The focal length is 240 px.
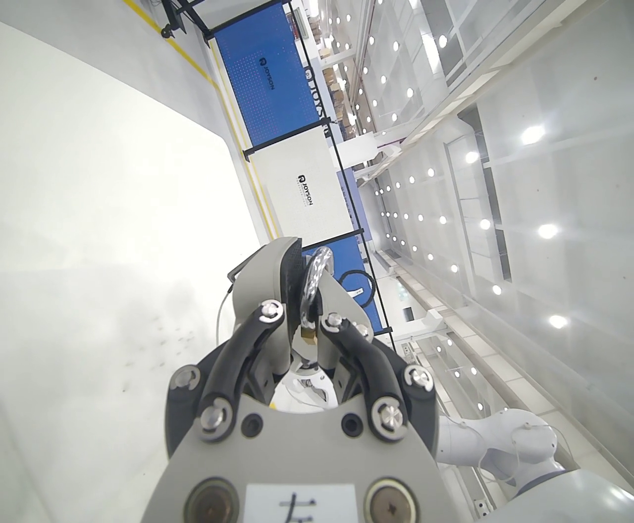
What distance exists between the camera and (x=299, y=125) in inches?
110.13

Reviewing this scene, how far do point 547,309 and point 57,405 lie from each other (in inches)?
382.84

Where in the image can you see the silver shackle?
[314,278]

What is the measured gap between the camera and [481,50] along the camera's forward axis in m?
5.828

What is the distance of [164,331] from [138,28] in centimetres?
232.9

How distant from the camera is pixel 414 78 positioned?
8.223 m

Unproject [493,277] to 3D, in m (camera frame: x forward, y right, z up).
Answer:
(8.291, 6.662, -0.565)

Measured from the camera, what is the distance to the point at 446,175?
29.427 ft

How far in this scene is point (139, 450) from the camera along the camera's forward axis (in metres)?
0.219

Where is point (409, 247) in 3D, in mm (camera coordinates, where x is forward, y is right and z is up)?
(11816, 5073, 682)

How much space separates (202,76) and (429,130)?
369.16 inches

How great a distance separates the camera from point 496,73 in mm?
5911

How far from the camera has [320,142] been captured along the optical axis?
2.825 meters

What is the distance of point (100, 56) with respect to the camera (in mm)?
1111

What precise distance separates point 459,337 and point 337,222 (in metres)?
8.721

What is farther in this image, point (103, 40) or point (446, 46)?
point (446, 46)

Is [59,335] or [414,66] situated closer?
[59,335]

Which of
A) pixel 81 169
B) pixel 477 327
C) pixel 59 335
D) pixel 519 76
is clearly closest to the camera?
pixel 59 335
